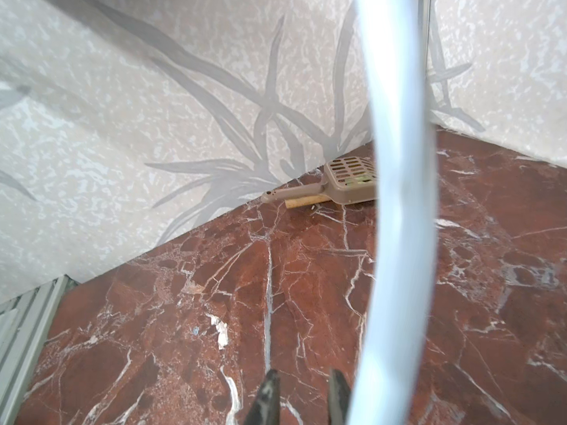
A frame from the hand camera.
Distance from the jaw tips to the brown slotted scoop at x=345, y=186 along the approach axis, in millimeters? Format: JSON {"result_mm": 290}
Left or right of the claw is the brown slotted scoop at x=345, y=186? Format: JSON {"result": "right"}
